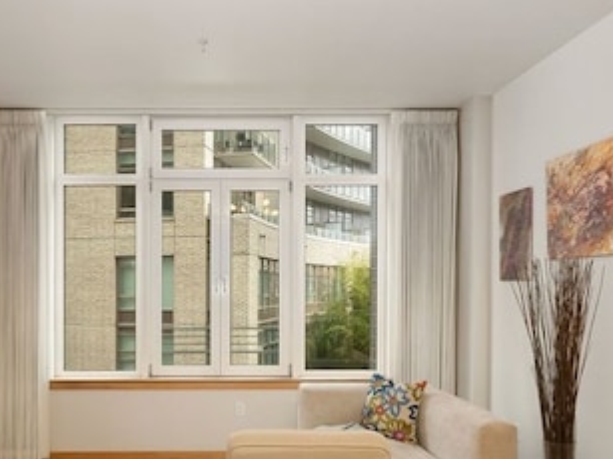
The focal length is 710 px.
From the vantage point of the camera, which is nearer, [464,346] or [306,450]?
[306,450]

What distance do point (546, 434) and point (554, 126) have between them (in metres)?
1.91

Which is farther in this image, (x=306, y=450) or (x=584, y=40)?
(x=584, y=40)

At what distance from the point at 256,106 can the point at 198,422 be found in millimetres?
2522

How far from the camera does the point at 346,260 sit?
19.4 ft

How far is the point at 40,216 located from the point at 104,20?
2.19m

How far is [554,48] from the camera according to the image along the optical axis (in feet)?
14.7

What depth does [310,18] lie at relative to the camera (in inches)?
151

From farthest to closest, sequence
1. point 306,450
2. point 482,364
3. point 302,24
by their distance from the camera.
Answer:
point 482,364 > point 302,24 > point 306,450

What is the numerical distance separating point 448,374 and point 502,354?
1.98 feet

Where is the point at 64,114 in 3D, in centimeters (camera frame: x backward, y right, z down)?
(-573, -197, -93)

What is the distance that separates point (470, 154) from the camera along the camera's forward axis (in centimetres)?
566

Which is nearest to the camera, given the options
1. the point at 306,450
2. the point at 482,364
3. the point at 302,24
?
the point at 306,450

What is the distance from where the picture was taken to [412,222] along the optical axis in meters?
5.74

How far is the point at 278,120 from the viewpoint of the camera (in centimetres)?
595

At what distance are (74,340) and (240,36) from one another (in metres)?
2.94

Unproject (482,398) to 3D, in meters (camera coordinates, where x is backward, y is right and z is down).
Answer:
(-5.37, 1.29, 1.26)

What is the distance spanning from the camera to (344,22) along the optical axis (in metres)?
3.93

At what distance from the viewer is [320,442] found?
2.46 metres

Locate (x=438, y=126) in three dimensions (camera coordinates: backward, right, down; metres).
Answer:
(-5.84, 1.01, -0.79)

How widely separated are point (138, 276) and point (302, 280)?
52.4 inches

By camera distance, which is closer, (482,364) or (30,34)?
(30,34)

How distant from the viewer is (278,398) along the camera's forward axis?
18.4ft
